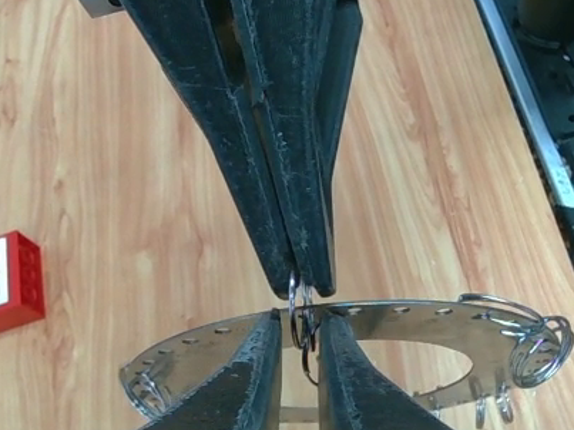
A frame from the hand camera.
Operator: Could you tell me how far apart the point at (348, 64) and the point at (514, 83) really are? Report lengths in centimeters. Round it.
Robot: Around 35 cm, point to point.
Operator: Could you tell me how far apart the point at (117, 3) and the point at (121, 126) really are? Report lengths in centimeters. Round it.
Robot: Around 39 cm, point to point.
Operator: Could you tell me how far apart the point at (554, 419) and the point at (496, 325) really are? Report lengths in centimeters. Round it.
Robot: Around 21 cm, point to point.
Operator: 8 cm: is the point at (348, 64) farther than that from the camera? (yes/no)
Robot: Yes.
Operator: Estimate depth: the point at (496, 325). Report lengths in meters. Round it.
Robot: The point at (496, 325) sits about 0.18 m away.
